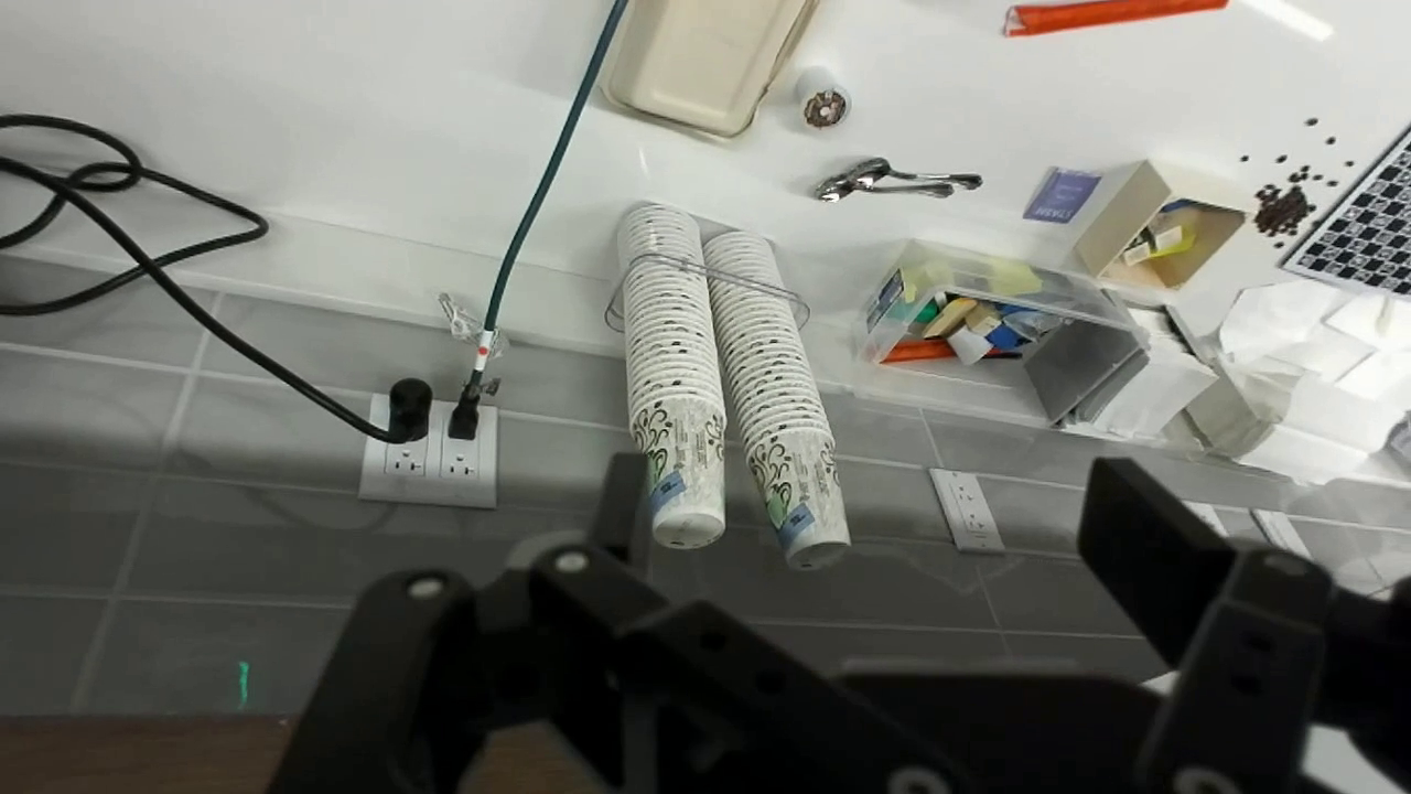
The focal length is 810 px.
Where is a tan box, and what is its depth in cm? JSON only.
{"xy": [1159, 183], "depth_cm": 91.1}
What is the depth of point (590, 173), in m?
0.843
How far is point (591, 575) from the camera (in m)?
0.112
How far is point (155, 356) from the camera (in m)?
0.705
